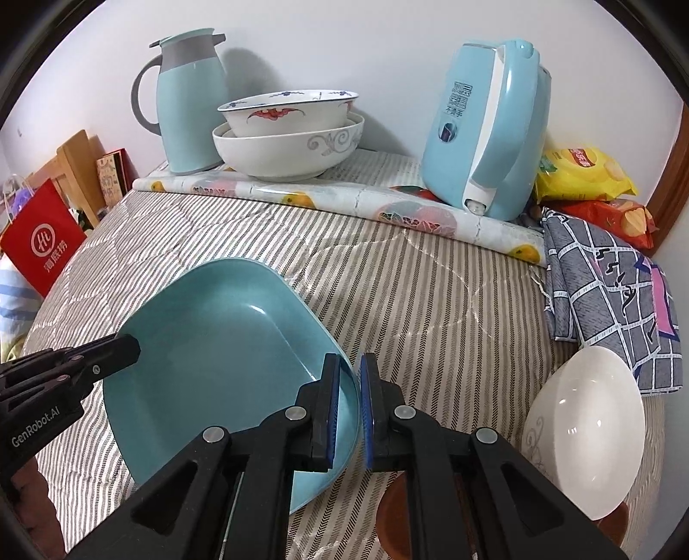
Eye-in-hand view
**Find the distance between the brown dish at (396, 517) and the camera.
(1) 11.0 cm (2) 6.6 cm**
1

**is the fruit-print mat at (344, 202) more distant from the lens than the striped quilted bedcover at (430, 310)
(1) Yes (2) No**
1

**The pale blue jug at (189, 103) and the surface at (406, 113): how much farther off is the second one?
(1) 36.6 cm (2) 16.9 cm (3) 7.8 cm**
3

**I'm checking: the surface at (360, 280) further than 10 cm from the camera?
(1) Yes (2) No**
1

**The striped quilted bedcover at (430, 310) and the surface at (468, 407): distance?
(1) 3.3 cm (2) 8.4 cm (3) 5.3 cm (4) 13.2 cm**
2

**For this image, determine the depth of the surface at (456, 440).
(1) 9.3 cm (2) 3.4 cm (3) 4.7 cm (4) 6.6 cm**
4

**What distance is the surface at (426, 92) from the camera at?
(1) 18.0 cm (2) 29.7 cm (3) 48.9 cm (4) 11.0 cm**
2

